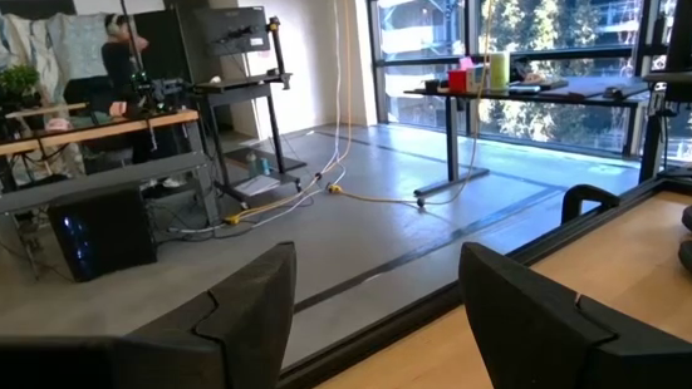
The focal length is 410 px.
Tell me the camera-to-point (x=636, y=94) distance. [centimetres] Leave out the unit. 176
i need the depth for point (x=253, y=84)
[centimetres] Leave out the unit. 295
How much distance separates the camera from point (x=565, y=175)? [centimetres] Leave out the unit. 287
